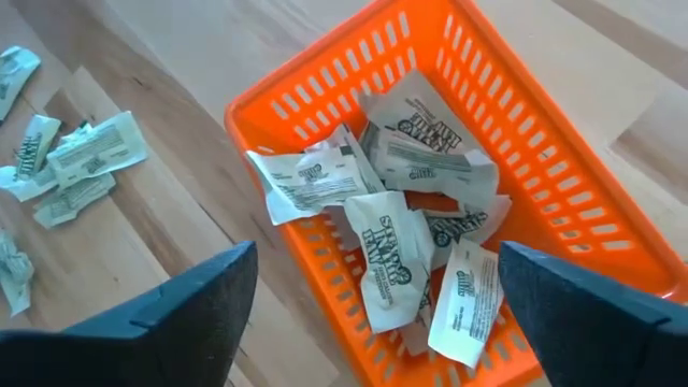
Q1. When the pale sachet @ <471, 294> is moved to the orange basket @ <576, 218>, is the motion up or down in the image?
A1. up

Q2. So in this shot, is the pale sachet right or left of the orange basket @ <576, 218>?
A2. left

